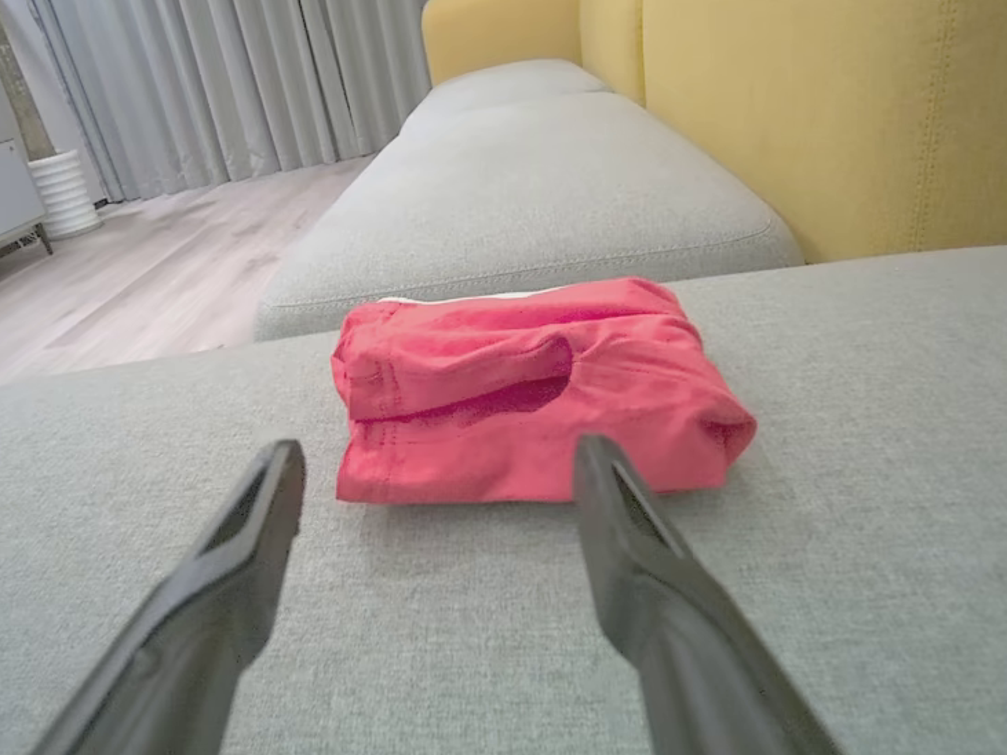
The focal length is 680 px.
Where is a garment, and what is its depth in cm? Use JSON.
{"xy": [480, 379], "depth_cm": 23.7}
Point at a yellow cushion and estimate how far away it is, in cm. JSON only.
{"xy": [976, 42], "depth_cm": 46.5}
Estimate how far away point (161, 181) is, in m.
3.805
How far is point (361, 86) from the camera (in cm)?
350.1
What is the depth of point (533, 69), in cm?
215.3
